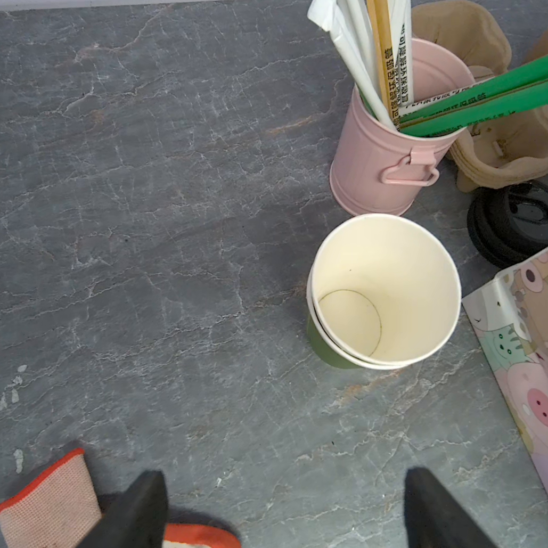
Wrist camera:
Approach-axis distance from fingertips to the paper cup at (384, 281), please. 19.3cm
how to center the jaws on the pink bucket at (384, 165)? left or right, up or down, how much 8.7cm right, 4.0cm up
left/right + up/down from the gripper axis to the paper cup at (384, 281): 8.5cm right, 3.5cm down
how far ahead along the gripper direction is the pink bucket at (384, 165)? 23.9cm
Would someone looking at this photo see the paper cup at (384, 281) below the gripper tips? no
